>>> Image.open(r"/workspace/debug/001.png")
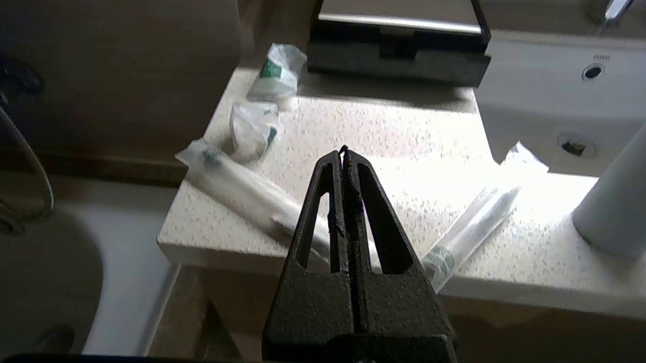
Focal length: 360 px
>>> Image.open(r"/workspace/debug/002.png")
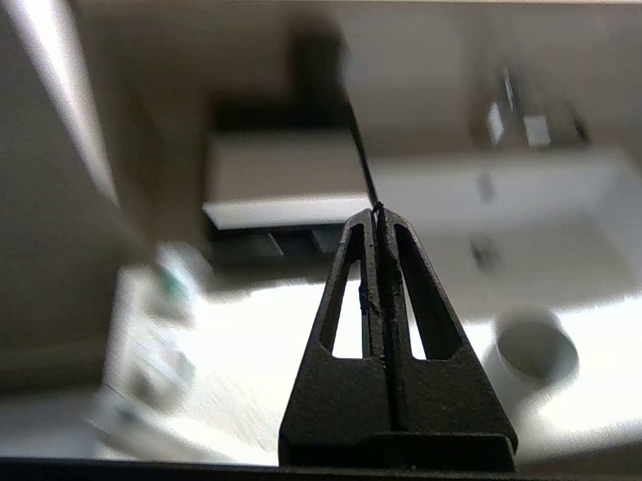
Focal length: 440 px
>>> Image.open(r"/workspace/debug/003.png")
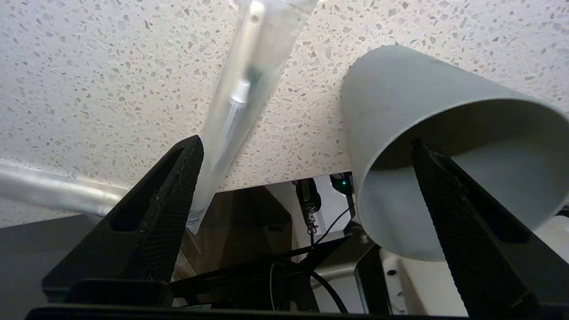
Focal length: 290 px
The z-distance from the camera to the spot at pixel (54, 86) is twenty-one centimetres.
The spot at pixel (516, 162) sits twelve centimetres from the camera.
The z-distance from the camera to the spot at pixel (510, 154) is twelve centimetres.
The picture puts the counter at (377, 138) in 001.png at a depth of thirty-nine centimetres.
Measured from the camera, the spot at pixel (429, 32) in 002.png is sixty-six centimetres away.
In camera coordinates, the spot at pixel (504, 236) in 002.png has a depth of eighty-one centimetres.
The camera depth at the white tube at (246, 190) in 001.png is thirty-four centimetres.
